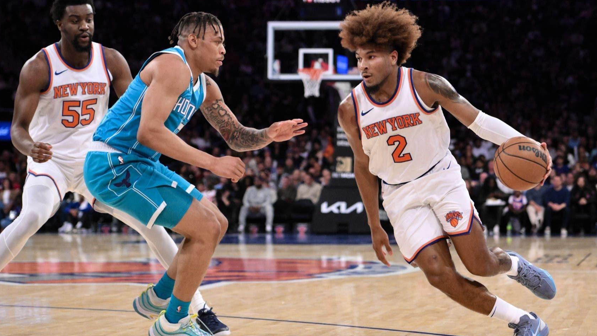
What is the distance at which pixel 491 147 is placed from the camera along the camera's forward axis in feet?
57.0

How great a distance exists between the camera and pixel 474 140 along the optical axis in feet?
59.4

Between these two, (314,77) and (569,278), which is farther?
(314,77)

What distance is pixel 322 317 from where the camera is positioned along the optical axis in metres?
5.53

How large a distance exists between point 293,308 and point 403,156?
6.27 feet

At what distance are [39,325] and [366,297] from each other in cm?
276

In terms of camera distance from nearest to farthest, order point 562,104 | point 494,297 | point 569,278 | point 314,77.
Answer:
point 494,297 → point 569,278 → point 314,77 → point 562,104

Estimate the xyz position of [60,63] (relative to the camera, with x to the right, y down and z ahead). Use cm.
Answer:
(-166, -73, 522)

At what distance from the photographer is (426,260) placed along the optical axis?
4400 mm

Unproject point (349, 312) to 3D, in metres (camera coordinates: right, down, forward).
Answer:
(0.39, 1.11, 5.75)

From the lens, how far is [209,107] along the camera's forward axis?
4920 millimetres

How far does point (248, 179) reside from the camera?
1632 centimetres

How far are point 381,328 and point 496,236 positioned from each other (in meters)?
9.91

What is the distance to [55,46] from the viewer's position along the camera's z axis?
5.29m

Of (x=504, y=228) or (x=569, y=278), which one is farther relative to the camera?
(x=504, y=228)

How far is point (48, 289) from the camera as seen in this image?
7154 millimetres

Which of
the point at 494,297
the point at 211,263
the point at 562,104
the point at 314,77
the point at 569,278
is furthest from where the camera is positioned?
the point at 562,104

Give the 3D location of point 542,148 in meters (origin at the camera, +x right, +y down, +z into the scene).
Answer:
(1.41, -0.11, 4.32)

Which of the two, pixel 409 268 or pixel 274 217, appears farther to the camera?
pixel 274 217

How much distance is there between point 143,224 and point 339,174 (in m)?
10.7

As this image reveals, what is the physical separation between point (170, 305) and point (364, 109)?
1648 millimetres

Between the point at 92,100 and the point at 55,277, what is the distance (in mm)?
3536

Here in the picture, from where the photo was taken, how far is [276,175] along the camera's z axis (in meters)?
17.4
